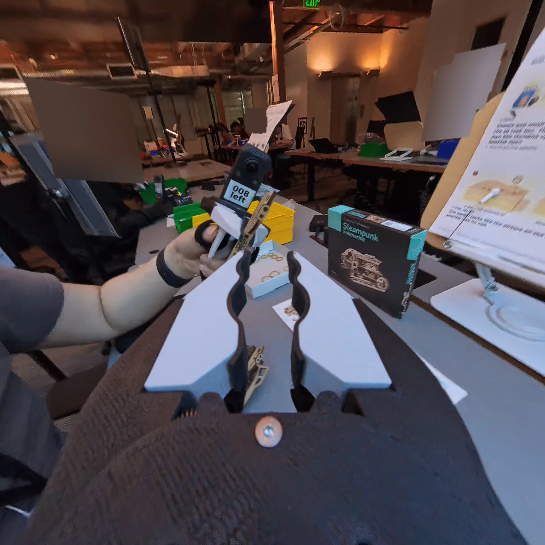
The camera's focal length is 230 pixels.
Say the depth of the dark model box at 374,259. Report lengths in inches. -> about 16.5 in
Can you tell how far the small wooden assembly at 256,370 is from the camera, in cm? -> about 33.7 cm
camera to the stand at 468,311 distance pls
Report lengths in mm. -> about 421 mm
